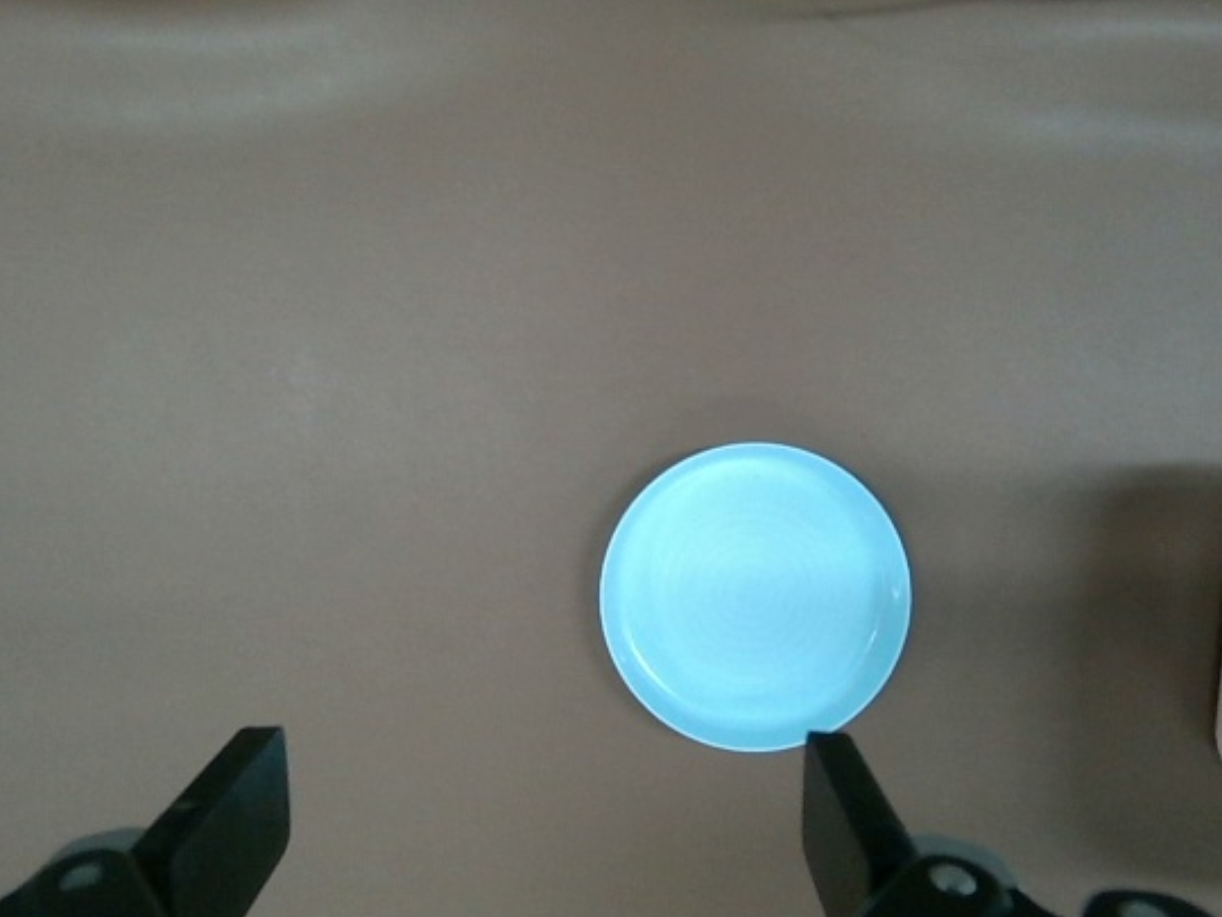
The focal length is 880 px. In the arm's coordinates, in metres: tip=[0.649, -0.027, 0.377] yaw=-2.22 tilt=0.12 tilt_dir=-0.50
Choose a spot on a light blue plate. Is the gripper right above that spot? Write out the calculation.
Light blue plate: at (754, 594)
Where the gripper would land: (597, 567)
Gap right in the image ≈ 0.096 m
Gap up in the image ≈ -0.017 m
Image right, in the arm's axes = (cos(yaw), sin(yaw)) = (cos(-2.22), sin(-2.22)) = (-0.605, -0.797)
Image up, in the arm's axes = (-sin(yaw), cos(yaw)) = (0.797, -0.605)
Move = gap right * image right + gap up * image up = 0.096 * (-0.605, -0.797) + (-0.017) * (0.797, -0.605) = (-0.072, -0.066) m
New position = tip + move = (0.649, -0.027) + (-0.072, -0.066) = (0.577, -0.093) m
Distance to move = sqrt((-0.072)^2 + (-0.066)^2) = 0.098 m
Lined up (within 0.02 m)? 0.098 >= 0.02, so no
